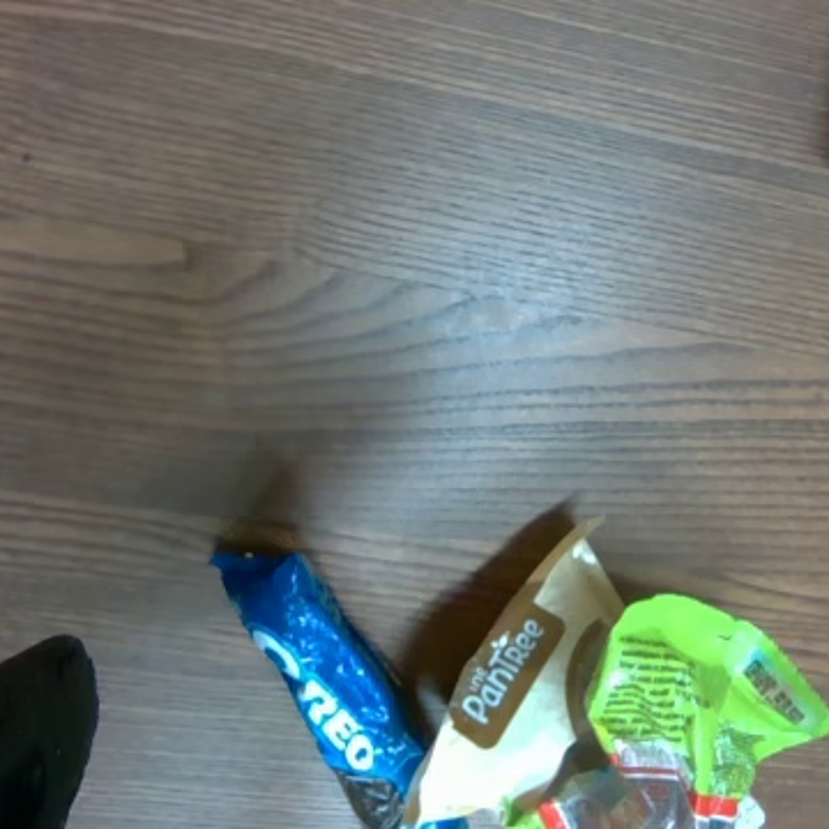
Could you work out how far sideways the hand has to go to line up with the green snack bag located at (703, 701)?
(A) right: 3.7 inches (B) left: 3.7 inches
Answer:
A
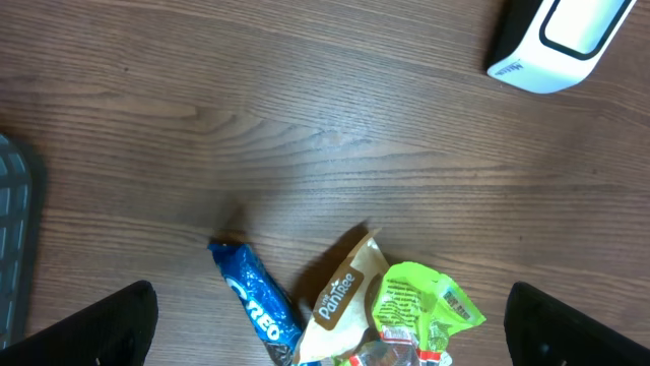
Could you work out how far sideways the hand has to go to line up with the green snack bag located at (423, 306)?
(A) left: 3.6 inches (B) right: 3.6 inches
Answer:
B
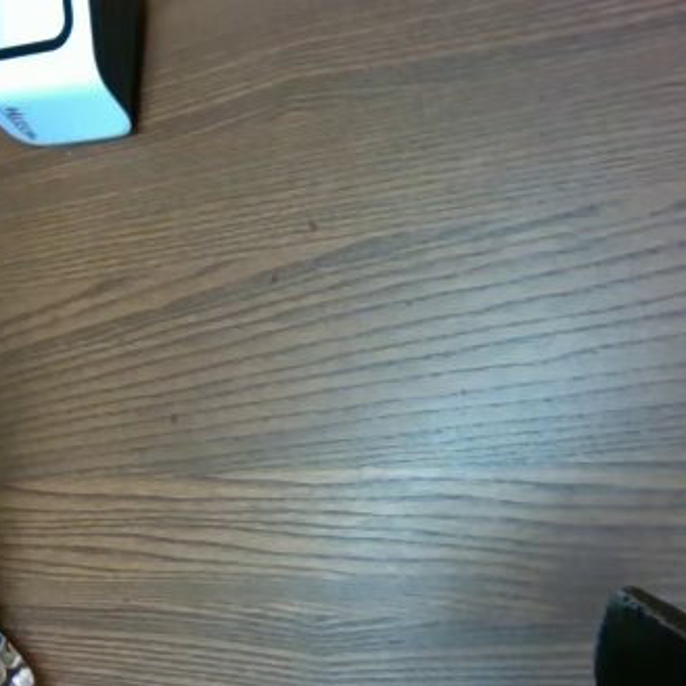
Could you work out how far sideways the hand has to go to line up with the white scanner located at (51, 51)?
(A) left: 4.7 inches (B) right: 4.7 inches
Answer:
A
